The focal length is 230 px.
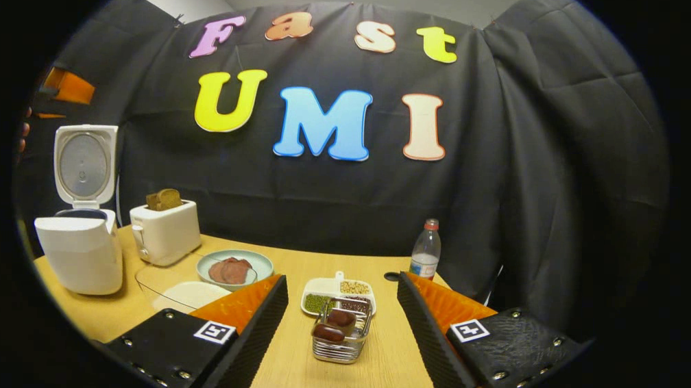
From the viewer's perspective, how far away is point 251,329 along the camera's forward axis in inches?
2.85

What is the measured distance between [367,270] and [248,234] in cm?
46.6

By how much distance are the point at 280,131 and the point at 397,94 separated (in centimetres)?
47.5

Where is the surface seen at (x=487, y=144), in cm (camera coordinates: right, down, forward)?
(58.3, -22.2, 74.3)

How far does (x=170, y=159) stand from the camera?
70.0cm

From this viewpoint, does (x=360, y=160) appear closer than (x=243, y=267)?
No

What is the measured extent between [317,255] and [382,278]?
233 mm

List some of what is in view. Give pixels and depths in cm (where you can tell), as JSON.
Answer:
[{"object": "white rice cooker", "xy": [81, 252]}, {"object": "white tray", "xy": [193, 294], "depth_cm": 34.1}, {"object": "white toaster", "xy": [166, 233], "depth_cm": 41.6}, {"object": "water bottle", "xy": [426, 250]}, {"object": "wooden table", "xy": [313, 386]}, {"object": "metal chopstick holder", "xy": [341, 333]}]

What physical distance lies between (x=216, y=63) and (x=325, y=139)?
675 millimetres

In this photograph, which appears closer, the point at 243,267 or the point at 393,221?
the point at 243,267

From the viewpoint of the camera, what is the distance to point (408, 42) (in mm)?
755

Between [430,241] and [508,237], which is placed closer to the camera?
[430,241]

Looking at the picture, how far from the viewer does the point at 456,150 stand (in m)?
0.768

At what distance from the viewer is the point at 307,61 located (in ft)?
2.386

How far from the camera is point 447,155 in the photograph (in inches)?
30.58

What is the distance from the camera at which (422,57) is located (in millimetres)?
761

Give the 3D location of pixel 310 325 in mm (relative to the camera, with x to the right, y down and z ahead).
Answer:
(-64, 279, 337)

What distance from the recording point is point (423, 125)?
0.766 metres
